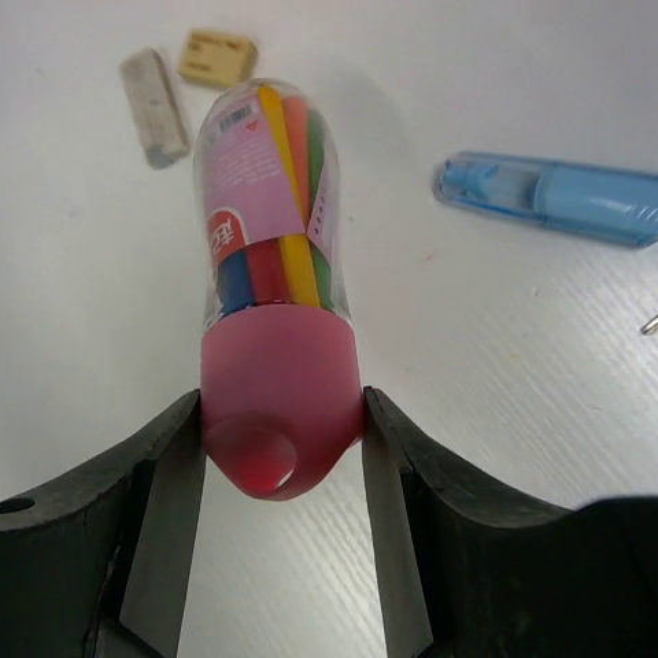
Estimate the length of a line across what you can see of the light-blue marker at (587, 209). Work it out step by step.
Physical size ≈ 2.5 cm
Opposite edges: (584, 234), (594, 166)
Size in pixels = √((594 − 584)² + (234 − 166)²) = 69 px
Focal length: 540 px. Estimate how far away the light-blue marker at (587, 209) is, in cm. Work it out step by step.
Distance = focal length × physical size / size in pixels = 540 × 2.5 / 69 = 19.6 cm
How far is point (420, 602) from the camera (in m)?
0.07
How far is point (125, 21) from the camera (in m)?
0.28
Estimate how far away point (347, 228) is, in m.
0.24
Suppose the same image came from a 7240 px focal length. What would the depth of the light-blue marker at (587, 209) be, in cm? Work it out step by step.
Distance = focal length × physical size / size in pixels = 7240 × 2.5 / 69 = 262.3 cm
